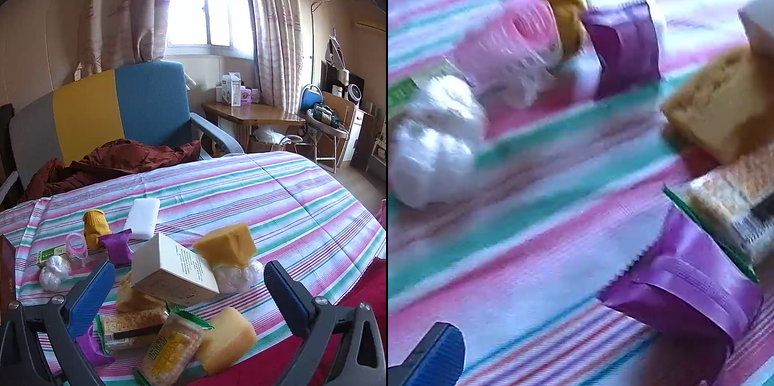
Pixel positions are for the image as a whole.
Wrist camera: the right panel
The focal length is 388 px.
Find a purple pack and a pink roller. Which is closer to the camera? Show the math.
Purple pack: pixel (683, 291), depth ~ 14.3 cm
Pink roller: pixel (517, 49), depth ~ 19.0 cm
Compare the depths: 14.3 < 19.0
Closer to the camera: purple pack
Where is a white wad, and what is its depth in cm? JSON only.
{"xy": [435, 143], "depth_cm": 16.8}
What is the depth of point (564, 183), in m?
0.20
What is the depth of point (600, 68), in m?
0.26
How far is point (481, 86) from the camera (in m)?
0.22
